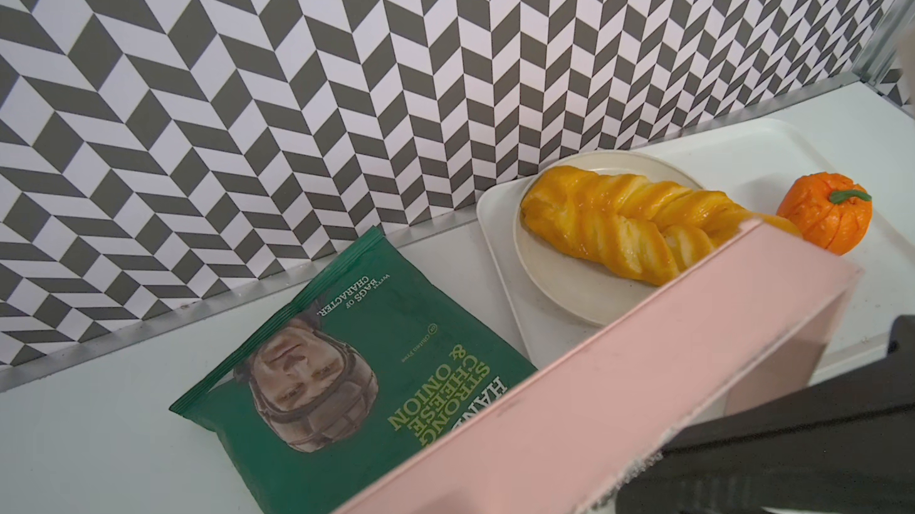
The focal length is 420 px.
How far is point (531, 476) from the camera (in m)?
0.084
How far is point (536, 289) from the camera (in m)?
0.385
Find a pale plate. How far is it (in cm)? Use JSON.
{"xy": [578, 285], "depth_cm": 38.2}
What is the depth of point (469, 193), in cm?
43.2
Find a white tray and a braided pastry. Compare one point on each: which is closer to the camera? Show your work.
White tray: pixel (744, 159), depth ≈ 47.2 cm
Braided pastry: pixel (636, 225), depth ≈ 36.1 cm
Comparison: 36.1 < 47.2
Closer: braided pastry
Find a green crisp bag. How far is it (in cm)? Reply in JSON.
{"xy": [373, 365], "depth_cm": 33.1}
